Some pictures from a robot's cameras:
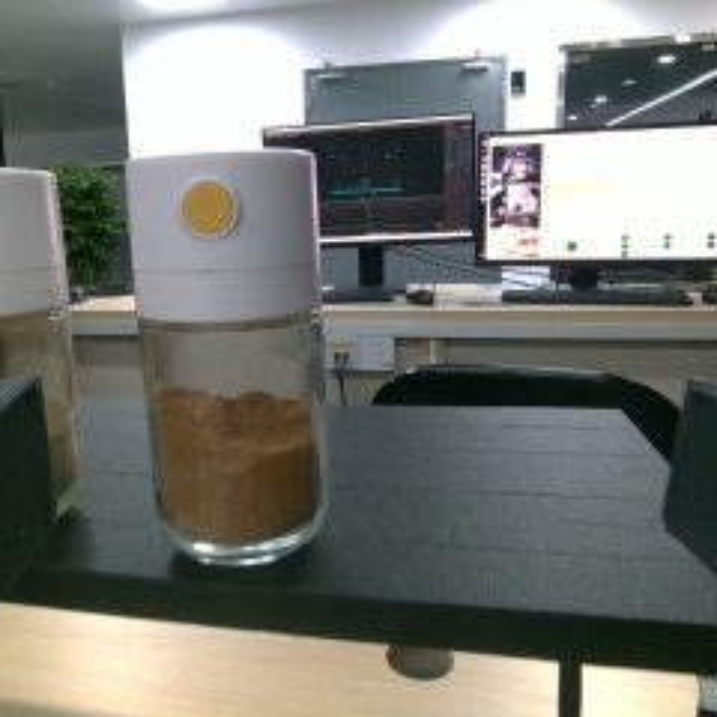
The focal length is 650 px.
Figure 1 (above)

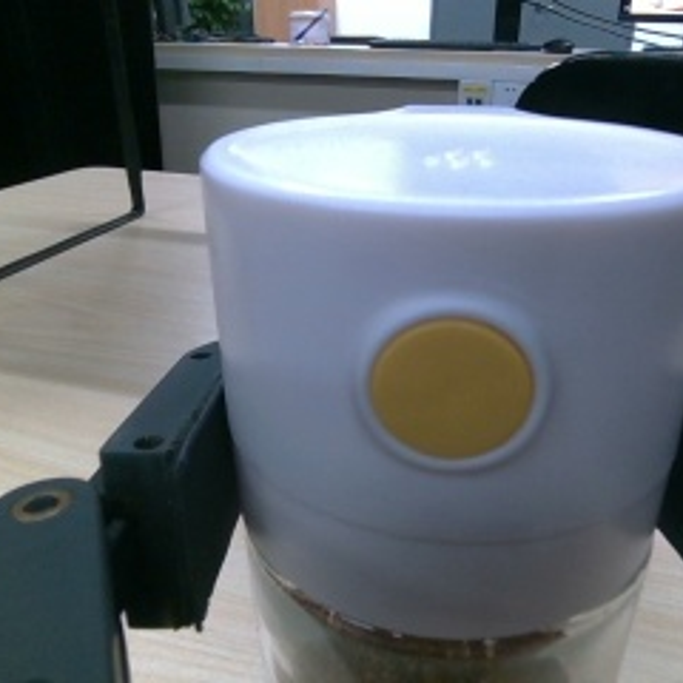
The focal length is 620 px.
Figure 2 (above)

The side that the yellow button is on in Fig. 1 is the left.
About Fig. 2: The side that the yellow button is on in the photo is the right.
